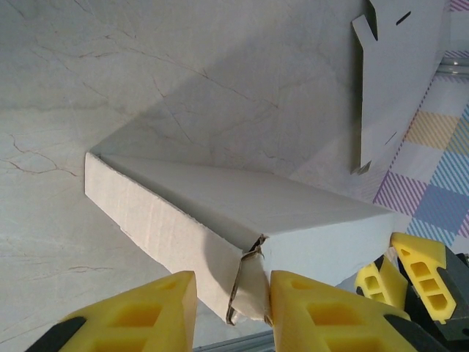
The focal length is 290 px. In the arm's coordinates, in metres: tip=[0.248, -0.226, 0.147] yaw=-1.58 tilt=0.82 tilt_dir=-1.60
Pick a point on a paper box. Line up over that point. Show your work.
Paper box: at (231, 226)
Spot straight below the gripper: (228, 282)
Gap right in the picture ≈ 0.011 m
Gap up in the picture ≈ 0.013 m
Picture right, in the arm's axes = (cos(yaw), sin(yaw)) = (cos(-1.58), sin(-1.58)) = (-0.009, -1.000)
Picture up, in the arm's axes = (-sin(yaw), cos(yaw)) = (1.000, -0.009)
Move = gap right * picture right + gap up * picture up = 0.011 * (-0.009, -1.000) + 0.013 * (1.000, -0.009) = (0.013, -0.011) m
Target = tip + move = (0.248, -0.226) + (0.013, -0.011) = (0.261, -0.237) m
Length of the move = sqrt(0.013^2 + (-0.011)^2) = 0.017 m
Lined up already (within 0.02 m)? 0.017 < 0.02, so yes
